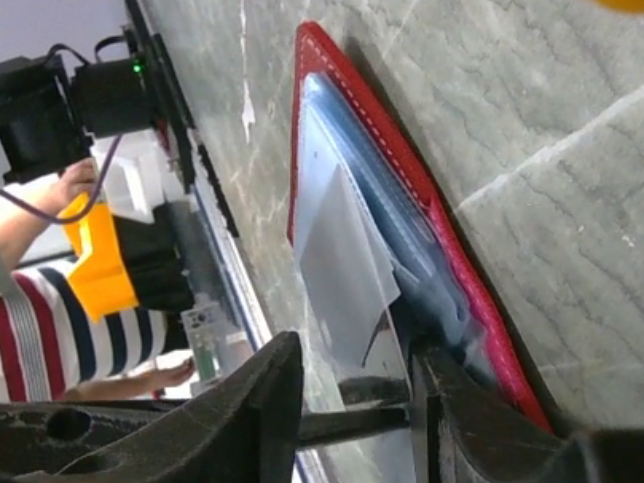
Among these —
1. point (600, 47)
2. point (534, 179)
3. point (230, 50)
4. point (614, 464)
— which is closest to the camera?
point (614, 464)

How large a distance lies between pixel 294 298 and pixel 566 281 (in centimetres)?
20.7

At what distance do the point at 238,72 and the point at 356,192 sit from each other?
6.06 inches

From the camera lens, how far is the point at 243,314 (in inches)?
18.12

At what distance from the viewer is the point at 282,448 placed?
0.114 metres

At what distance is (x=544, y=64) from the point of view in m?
0.090

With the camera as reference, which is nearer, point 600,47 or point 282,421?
point 600,47

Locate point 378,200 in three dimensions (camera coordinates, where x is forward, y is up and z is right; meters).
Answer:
(0.140, 0.009, 0.013)

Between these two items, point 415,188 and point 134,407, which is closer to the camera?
point 415,188

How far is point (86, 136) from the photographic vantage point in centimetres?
56.2

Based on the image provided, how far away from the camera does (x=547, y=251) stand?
0.328ft

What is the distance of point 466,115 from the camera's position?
0.373 feet

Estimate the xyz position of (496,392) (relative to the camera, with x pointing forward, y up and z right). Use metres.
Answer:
(0.119, -0.030, 0.034)

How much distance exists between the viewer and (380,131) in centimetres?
14.1

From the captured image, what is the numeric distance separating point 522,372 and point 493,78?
2.10 inches

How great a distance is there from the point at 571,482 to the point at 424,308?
10.3 cm

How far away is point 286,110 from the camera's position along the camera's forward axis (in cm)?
22.6

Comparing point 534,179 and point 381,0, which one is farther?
point 381,0

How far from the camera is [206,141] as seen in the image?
430 mm

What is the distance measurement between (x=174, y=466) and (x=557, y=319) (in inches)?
2.56

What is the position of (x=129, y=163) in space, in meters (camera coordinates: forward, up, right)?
(0.878, 0.105, -0.257)

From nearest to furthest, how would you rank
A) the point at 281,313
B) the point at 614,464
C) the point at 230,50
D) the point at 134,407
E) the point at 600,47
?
the point at 614,464
the point at 600,47
the point at 134,407
the point at 230,50
the point at 281,313

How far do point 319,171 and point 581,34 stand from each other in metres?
0.093
